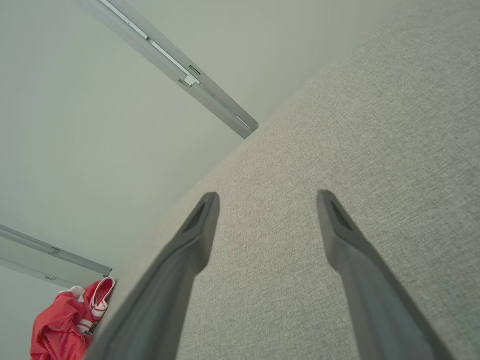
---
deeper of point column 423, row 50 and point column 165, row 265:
point column 423, row 50
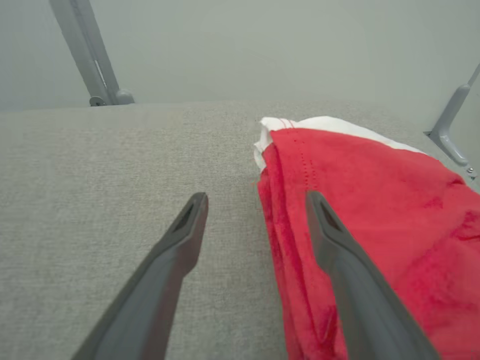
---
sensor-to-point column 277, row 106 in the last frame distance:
31.0 centimetres
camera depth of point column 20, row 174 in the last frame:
20.7 centimetres
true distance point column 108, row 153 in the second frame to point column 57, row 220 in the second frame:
7.6 centimetres
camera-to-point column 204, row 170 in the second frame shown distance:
21.5 centimetres
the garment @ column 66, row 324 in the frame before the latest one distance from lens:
45.9 centimetres
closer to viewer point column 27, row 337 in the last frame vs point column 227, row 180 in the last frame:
point column 27, row 337 in the last frame
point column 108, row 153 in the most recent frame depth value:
22.9 centimetres
